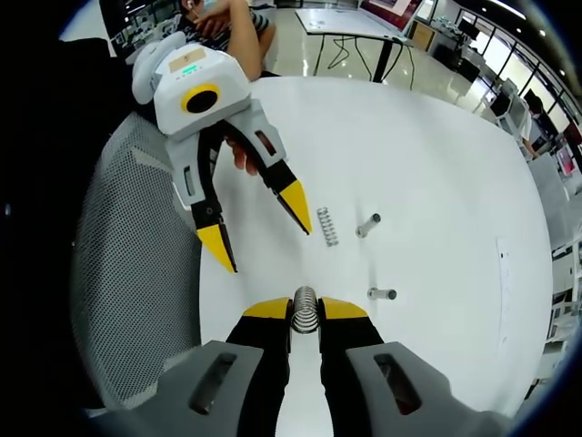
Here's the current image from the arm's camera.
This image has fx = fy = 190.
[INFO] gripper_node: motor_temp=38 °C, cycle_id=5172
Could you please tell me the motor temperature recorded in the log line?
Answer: The recorded motor temperature is 38 °C.
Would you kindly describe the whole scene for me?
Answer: Two grippers with yellow tips are working over a white tabletop, and a person's hand is near the one at the upper left. A few small metal parts are on the table, and a dark mesh surface is at the left. Behind the table is a bright room with furniture and windows.
Quick one: depth of the small spring at (306,309) in metres? No need to be exact. Tell me briefly.
Answer: I'd estimate 0.11 m.
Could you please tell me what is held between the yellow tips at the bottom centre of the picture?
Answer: It is a coiled metal spring.
Determine whether the spot at pixel (142,222) is positioned at a distance of less than 0.3 m from the camera.
Answer: yes
The spot at pixel (245,137) vs the spot at pixel (442,137): is the first one farther from the camera?
Answer: no
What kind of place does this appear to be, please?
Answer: It appears to be a bright indoor workspace, such as an office or lab, with windows along one side.
